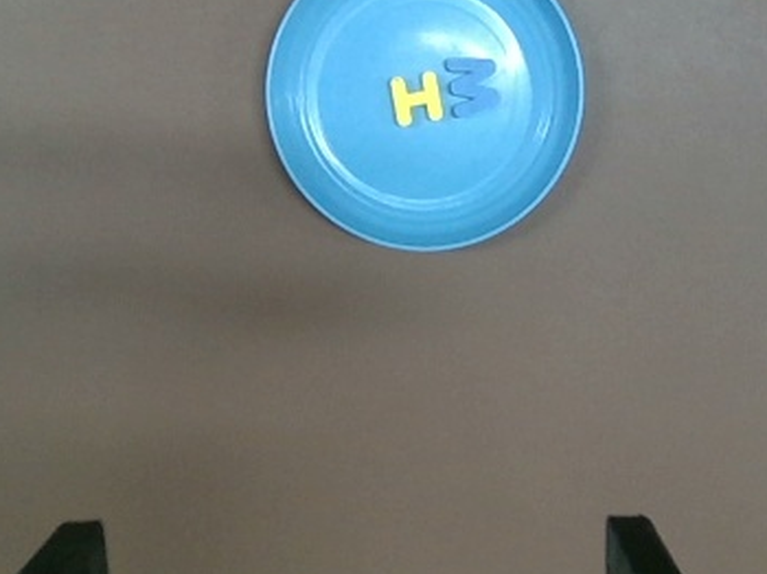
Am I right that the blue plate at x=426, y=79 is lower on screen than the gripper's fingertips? No.
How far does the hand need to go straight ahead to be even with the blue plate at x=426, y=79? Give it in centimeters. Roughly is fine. That'd be 39 centimeters.
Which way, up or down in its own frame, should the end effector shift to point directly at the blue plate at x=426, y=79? Shift up.
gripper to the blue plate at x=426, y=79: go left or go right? For the blue plate at x=426, y=79, it's right.
